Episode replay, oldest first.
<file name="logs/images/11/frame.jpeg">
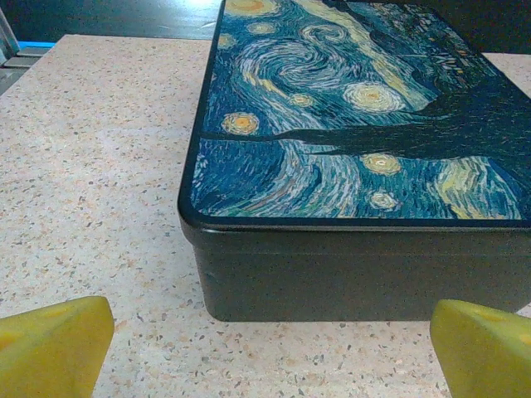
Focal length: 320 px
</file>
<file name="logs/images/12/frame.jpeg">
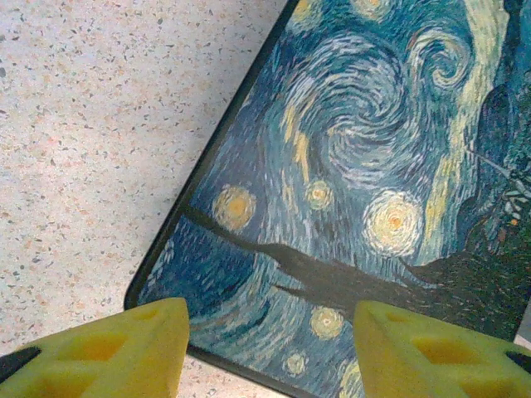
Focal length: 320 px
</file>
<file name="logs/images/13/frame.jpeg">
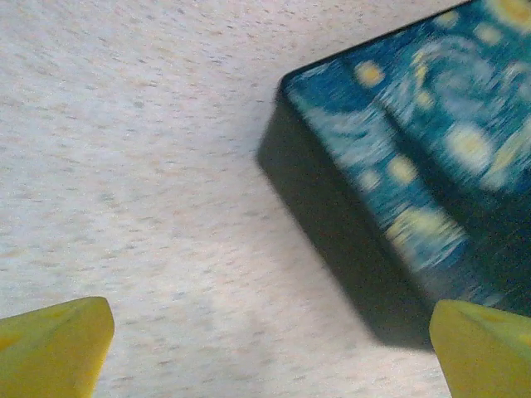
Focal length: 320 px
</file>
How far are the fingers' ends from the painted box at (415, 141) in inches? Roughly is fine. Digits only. 5
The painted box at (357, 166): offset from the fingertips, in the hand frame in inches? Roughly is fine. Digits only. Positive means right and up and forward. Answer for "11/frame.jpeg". 1, 1, 2
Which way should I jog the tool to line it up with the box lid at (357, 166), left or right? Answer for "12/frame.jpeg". right
